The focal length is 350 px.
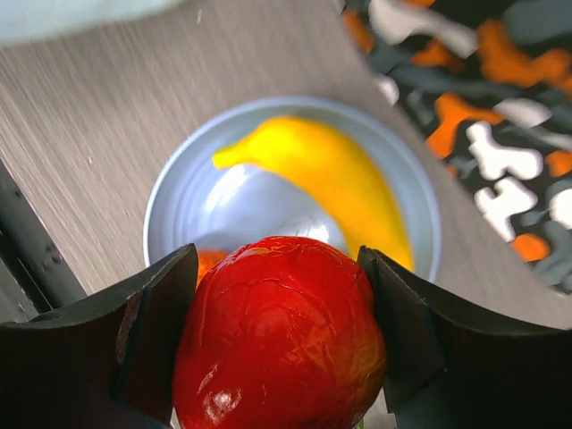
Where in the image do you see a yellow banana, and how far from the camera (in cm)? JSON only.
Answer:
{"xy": [331, 179], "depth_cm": 20.7}

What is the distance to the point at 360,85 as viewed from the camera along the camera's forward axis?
24.2cm

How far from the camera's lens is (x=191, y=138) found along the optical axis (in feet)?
0.732

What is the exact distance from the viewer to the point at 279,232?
259 mm

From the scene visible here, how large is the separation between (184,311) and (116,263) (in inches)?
6.53

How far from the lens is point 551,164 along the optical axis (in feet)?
0.819

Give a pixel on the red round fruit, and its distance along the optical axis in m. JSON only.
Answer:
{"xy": [281, 331], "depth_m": 0.096}

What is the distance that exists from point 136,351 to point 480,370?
0.078 metres

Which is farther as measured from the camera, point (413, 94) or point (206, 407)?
point (413, 94)

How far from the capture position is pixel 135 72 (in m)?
0.237

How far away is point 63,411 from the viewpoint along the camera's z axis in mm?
65

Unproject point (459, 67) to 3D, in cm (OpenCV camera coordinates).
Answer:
(9.5, -8.1, 19.1)

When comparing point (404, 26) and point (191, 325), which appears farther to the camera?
point (404, 26)

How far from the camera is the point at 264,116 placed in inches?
9.12

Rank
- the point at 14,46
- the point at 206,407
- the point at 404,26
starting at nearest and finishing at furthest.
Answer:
the point at 206,407, the point at 404,26, the point at 14,46

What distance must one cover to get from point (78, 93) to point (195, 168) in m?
0.095

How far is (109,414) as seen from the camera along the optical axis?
0.260ft

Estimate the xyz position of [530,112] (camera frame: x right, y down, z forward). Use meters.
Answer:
(0.137, -0.058, 0.195)

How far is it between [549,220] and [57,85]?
0.367 meters
